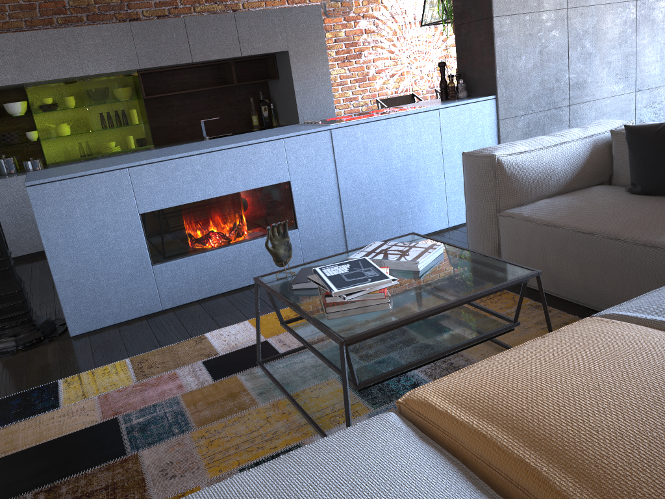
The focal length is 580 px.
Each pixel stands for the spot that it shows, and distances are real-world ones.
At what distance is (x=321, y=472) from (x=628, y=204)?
79.8 inches

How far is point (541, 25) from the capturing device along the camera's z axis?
398cm

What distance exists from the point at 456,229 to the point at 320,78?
8.57 ft

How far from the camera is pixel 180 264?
3.21m

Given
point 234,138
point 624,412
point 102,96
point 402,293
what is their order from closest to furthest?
point 624,412 → point 402,293 → point 234,138 → point 102,96

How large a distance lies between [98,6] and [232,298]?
3.73 metres

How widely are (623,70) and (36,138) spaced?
4976 mm

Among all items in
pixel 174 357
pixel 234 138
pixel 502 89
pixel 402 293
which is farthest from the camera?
pixel 502 89

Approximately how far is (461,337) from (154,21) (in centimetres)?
429

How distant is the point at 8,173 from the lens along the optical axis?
5.03 metres

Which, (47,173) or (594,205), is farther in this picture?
(47,173)

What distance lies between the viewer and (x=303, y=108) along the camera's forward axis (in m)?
5.78

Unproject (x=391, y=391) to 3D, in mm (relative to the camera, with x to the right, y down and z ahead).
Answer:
(215, 501, 2088)

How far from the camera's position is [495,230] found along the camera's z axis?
2.95m

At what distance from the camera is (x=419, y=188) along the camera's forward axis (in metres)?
3.82

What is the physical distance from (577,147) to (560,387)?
82.6 inches

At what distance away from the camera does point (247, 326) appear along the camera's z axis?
284 centimetres

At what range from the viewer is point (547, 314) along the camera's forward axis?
1952 millimetres

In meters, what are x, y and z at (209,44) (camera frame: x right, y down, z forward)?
(-1.12, -1.90, 5.25)

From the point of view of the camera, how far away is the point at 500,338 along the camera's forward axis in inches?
92.8

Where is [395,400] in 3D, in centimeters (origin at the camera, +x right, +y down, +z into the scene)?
(22, 52, 203)

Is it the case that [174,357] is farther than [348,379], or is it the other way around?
[174,357]

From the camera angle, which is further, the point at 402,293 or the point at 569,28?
the point at 569,28
